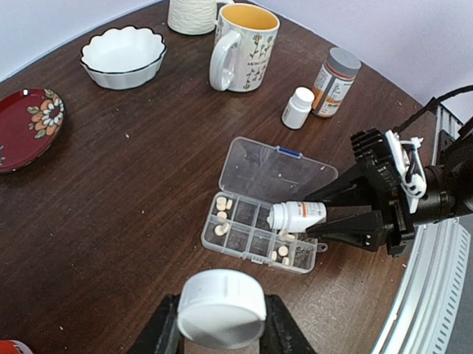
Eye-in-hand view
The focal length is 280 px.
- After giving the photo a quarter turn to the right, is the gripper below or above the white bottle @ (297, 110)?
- Above
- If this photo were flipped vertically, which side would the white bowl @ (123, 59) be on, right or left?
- Left
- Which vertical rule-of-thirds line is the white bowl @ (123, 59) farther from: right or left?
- Right
